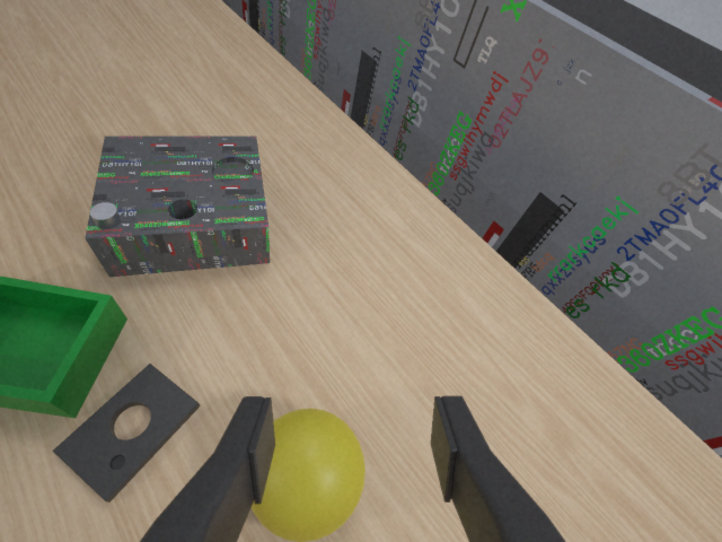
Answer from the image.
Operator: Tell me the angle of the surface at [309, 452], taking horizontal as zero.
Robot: 8 deg
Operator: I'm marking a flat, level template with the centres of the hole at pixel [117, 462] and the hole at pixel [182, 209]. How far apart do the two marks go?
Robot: 0.179 m
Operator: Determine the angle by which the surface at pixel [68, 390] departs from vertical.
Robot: 0 deg
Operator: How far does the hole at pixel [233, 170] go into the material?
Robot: 0.006 m
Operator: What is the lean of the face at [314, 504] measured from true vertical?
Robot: 54 deg
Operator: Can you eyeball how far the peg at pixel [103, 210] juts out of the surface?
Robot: 0.011 m
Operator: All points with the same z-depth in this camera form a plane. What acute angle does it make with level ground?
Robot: 36 deg
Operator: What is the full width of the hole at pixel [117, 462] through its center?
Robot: 0.009 m
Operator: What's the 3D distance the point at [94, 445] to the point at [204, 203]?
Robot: 0.186 m
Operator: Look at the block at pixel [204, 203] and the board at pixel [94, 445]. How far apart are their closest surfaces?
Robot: 0.085 m
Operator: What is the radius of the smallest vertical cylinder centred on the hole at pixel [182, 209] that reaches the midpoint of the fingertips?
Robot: 0.224 m
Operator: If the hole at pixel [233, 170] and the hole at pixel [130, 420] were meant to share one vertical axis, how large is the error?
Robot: 0.209 m
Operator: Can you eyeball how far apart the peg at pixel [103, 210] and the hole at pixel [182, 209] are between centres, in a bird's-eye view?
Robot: 0.052 m
